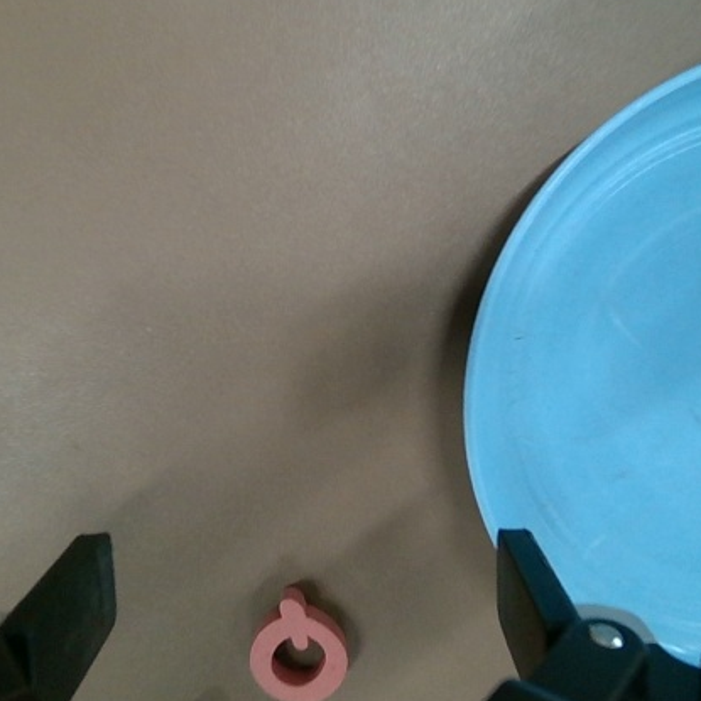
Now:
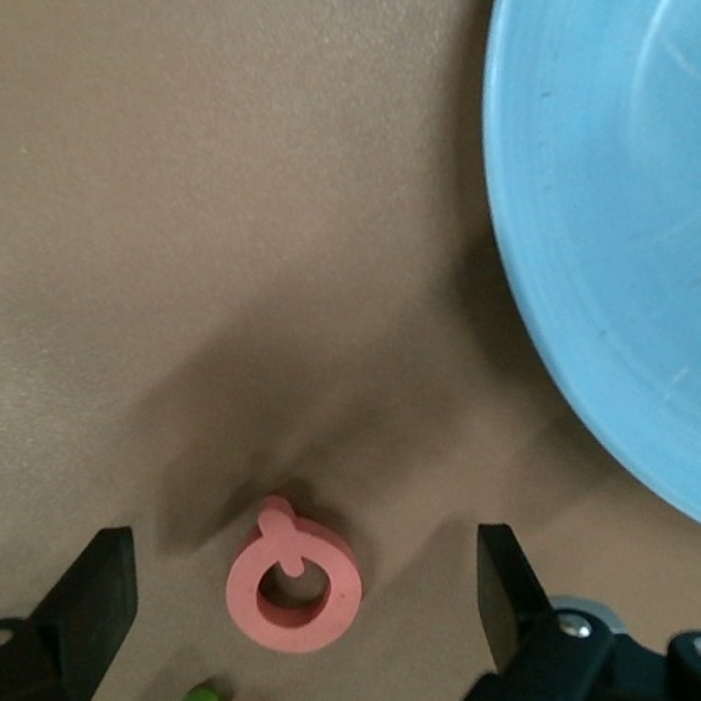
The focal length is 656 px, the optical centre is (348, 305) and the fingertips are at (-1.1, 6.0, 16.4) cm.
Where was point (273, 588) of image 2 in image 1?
[284, 654]
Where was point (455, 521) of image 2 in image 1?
[421, 622]
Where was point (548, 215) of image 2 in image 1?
[511, 421]
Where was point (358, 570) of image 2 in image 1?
[347, 650]
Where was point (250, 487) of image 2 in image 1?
[277, 578]
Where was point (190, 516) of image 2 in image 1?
[230, 593]
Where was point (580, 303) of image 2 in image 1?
[527, 484]
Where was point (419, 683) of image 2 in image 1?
out of view
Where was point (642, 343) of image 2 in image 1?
[572, 515]
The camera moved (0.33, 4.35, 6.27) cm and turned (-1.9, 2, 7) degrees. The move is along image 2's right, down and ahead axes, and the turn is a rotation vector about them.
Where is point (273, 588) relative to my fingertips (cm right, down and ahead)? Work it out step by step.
Match in image 1: (284, 654)
Lens distortion: small
Without the rotation = (284, 654) rotated by (1.9, -2, -7) degrees = (303, 634)
Parallax in y = 634 − 588 = 46 px
Pixels from centre = 634 − 305 = 329 px
Depth = (focal length × move down − pixels from centre × move ahead) / parallax = (656 × 4.35 − 329 × 6.27) / 46 = (2853.6 − 2062.83) / 46 = 790.77 / 46 = 17.2 cm
Right of the camera = (x − centre x) × depth / focal length = (273 − 348) × 17.2 / 656 = -2.0 cm
Down from the camera = (y − centre y) × depth / focal length = (588 − 305) × 17.2 / 656 = 7.4 cm
Offset = (right, down, depth) − fingertips = (-2.0, 7.4, 17.2) − (-1.1, 6.0, 16.4) = (-0.9, 1.4, 0.8) cm
Between the fingers? maybe
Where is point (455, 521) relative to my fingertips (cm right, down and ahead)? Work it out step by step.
Match in image 1: (421, 622)
Lens distortion: small
Without the rotation = (421, 622) rotated by (1.9, -2, -7) degrees = (433, 585)
Parallax in y = 585 − 521 = 64 px
Pixels from centre = 585 − 305 = 280 px
Depth = (focal length × move down − pixels from centre × move ahead) / parallax = (656 × 4.35 − 280 × 6.27) / 64 = (2853.6 − 1755.6) / 64 = 1098 / 64 = 17.2 cm
Right of the camera = (x − centre x) × depth / focal length = (455 − 348) × 17.2 / 656 = 2.8 cm
Down from the camera = (y − centre y) × depth / focal length = (521 − 305) × 17.2 / 656 = 5.7 cm
Offset = (right, down, depth) − fingertips = (2.8, 5.7, 17.2) − (-1.1, 6.0, 16.4) = (3.9, -0.3, 0.8) cm
Between the fingers? maybe
